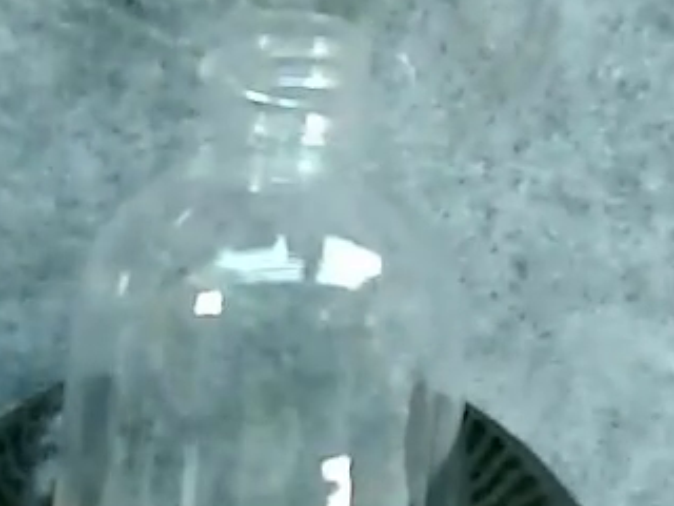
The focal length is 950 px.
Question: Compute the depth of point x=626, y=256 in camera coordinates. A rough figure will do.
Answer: 15 centimetres

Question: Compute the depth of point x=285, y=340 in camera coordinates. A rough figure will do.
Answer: 12 centimetres

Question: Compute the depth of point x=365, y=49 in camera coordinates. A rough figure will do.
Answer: 14 centimetres

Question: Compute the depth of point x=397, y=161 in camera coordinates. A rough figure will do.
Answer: 14 centimetres

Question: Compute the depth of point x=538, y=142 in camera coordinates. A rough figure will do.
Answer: 15 centimetres

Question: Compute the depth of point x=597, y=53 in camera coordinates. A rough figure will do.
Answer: 15 centimetres

